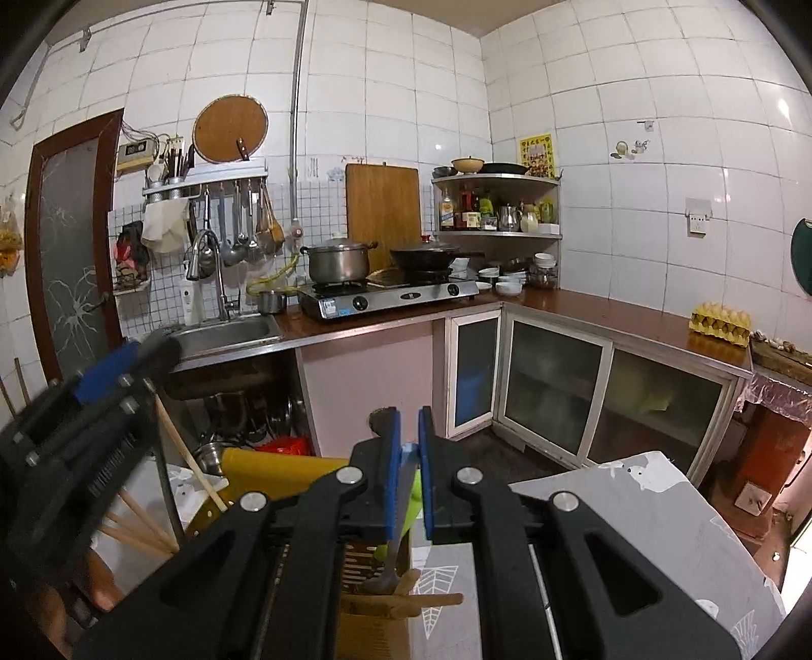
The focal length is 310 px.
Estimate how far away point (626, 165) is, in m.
1.132
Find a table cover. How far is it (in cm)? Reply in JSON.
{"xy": [635, 512], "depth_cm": 25.4}
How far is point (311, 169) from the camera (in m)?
1.336
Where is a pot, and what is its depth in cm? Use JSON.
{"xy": [337, 263], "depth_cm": 114.0}
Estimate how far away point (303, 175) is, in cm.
132.4
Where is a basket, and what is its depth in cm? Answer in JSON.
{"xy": [273, 469], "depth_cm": 17.4}
